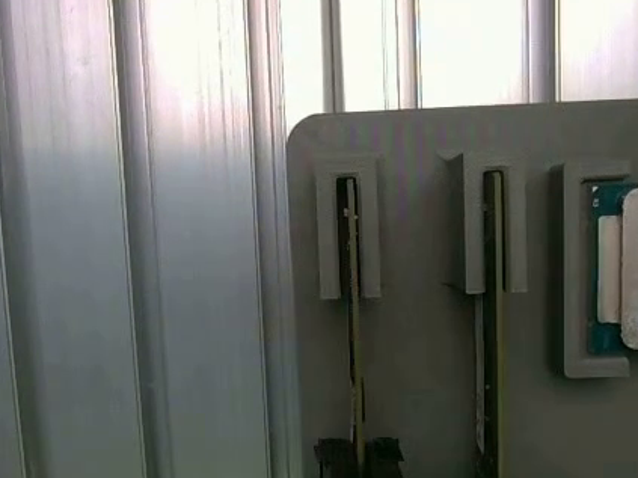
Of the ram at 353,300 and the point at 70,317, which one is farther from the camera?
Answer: the point at 70,317
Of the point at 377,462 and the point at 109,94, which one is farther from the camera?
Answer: the point at 109,94
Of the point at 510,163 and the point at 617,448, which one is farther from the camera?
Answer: the point at 617,448
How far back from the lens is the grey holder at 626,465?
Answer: approximately 0.167 meters
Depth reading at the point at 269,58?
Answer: approximately 0.177 meters
